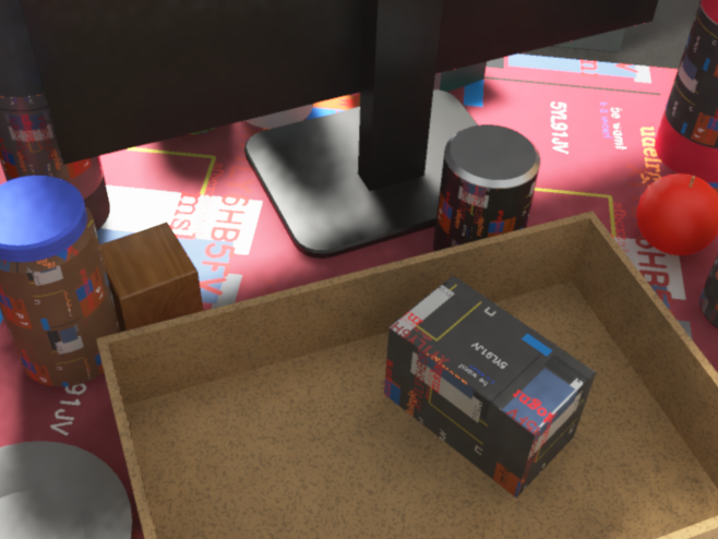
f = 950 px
1. How far apart, point to point, are the box seen at (486,383) and the can seen at (485,184) in inches?
6.5
2. From the camera, how far is the box seen at (486,383) in inches?
24.0
3. Is the can seen at (485,184) less than 20 inches away from where the picture was taken?
No.
4. Pixel (235,88) and pixel (157,154): which one is nearer to the camera?
pixel (235,88)
